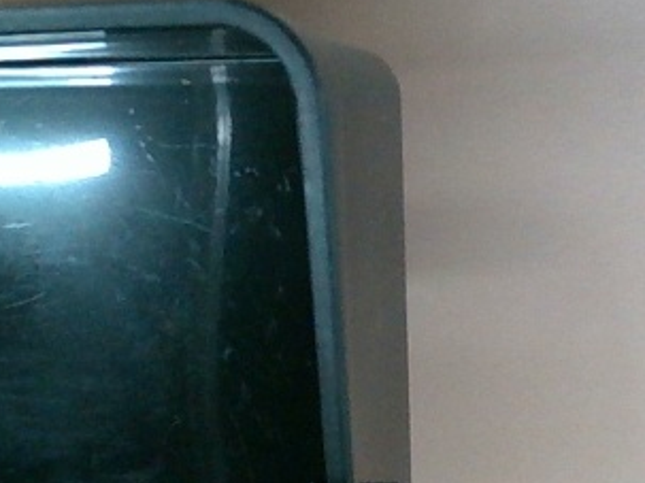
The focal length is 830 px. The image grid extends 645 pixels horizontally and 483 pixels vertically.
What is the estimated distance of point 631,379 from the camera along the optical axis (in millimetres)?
332

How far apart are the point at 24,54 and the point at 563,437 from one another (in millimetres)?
258

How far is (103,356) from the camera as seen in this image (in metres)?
0.260

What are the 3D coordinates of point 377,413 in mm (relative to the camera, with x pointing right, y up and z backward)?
(11, -34, -165)

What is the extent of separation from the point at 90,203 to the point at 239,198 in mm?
46

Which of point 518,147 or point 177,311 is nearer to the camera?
point 177,311

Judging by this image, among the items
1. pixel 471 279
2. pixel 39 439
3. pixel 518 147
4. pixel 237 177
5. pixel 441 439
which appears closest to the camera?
pixel 237 177

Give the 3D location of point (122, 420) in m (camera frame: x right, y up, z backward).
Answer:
(-0.061, -0.055, -0.265)

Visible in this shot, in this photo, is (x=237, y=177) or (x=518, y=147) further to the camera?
(x=518, y=147)

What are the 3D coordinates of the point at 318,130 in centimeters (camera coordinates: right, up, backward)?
(0.0, 1.7, -12.5)

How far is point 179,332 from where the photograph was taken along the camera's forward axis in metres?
0.251

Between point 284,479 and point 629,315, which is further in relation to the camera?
point 629,315

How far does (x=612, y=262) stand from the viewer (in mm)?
314

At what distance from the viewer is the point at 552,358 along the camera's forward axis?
1.104 feet

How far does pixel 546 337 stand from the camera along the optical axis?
333 mm

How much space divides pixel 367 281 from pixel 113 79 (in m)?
0.110

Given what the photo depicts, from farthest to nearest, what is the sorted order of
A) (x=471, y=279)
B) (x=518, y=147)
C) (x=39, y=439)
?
(x=471, y=279) → (x=518, y=147) → (x=39, y=439)

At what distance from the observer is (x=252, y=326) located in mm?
242

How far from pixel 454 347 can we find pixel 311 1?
0.152 meters

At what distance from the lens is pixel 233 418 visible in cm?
25.2

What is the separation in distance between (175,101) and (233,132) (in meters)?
0.018

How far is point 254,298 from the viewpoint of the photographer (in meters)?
0.240

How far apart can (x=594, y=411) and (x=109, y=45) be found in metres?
0.243
